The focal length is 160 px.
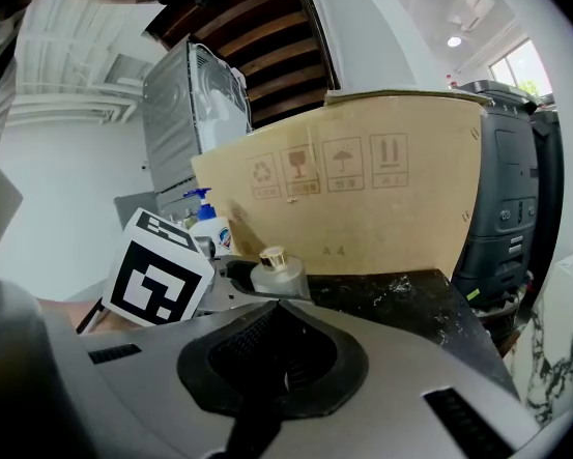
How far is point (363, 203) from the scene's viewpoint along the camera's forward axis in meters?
0.21

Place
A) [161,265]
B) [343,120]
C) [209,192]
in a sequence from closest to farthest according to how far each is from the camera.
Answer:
[161,265] < [343,120] < [209,192]

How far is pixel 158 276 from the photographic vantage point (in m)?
0.08

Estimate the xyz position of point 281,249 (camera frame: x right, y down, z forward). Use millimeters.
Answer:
(-6, 22, 175)

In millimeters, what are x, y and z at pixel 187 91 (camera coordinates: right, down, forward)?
(-454, -645, 497)

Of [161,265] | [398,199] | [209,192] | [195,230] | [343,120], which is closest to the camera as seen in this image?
[161,265]

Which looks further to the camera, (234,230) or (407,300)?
(234,230)

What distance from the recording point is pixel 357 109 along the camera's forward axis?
0.15m

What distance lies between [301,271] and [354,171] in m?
0.14

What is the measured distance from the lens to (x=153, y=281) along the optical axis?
75 mm

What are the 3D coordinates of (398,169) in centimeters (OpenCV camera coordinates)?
(14.7, -7.7, 17.4)

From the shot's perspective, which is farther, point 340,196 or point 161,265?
point 340,196

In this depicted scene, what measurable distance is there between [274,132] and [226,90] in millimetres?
879

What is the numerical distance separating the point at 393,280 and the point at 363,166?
18.7 centimetres

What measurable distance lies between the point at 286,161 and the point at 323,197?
7.5cm

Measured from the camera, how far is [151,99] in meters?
0.56

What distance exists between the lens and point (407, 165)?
6.59 inches

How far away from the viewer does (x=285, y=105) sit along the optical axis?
5.051ft

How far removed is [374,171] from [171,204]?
92.8 centimetres

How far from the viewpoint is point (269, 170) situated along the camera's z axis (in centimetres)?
22.7

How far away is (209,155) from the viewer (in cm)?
25.2

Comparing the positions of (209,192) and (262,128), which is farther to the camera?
(209,192)

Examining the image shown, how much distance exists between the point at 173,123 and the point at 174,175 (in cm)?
26.5
